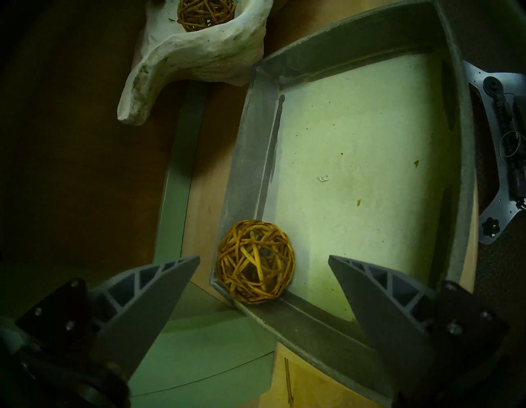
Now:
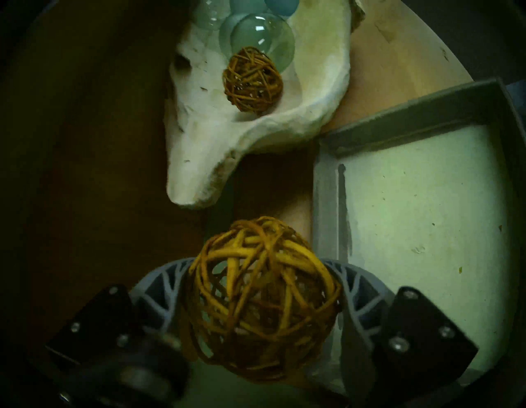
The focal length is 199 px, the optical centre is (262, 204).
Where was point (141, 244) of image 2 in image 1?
[106, 163]
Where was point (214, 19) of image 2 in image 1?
out of view
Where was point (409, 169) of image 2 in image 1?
[335, 99]
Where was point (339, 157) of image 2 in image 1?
[282, 88]
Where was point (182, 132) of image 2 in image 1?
[141, 59]
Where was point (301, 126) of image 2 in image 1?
[212, 44]
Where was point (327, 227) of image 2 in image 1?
[251, 153]
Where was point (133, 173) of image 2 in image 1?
[103, 99]
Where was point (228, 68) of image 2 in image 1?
[180, 0]
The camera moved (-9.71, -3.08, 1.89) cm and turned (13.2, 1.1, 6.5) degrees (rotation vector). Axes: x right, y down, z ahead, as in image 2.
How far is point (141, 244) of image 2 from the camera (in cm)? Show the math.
Same point in image 1: (106, 163)
Lens distortion: too large to triangulate
Depth by eye ≈ 31.1 cm
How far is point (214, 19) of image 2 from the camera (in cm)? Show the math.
Same point in image 1: out of view, so can't triangulate
Depth by eye ≈ 34.9 cm
